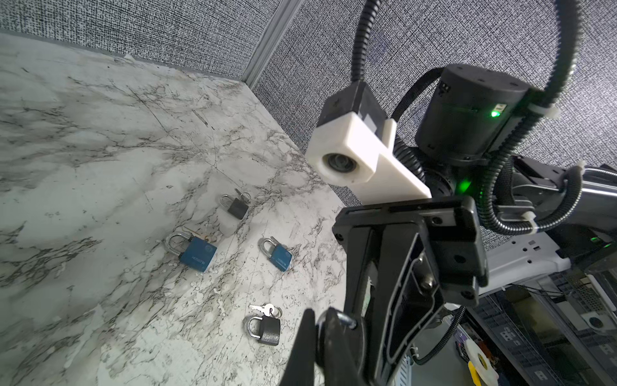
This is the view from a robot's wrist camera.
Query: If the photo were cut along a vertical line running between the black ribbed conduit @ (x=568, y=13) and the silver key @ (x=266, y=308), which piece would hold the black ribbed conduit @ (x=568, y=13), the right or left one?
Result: right
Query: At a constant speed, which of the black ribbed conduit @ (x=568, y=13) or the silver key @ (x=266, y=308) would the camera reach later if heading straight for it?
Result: the silver key
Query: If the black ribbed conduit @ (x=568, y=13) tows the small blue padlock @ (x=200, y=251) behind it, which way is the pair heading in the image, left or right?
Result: right
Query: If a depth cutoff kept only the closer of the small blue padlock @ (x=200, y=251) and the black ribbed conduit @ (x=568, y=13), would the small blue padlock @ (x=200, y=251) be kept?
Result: no
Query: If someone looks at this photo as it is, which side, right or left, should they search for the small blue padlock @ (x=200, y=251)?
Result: left
